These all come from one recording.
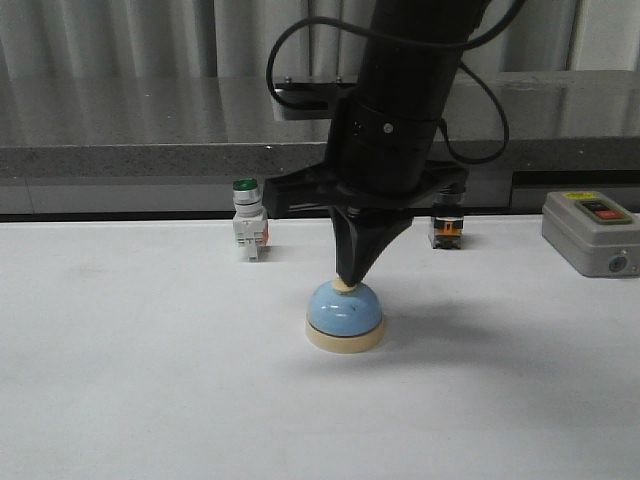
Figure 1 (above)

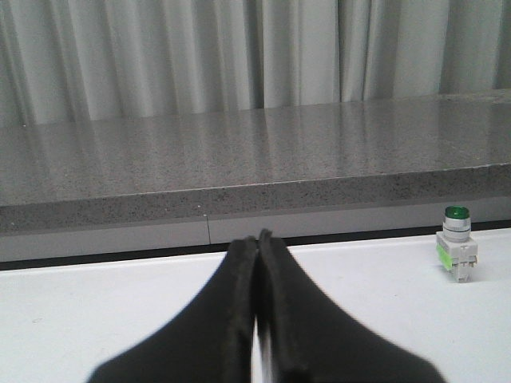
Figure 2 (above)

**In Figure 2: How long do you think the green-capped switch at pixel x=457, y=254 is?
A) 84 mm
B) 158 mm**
A) 84 mm

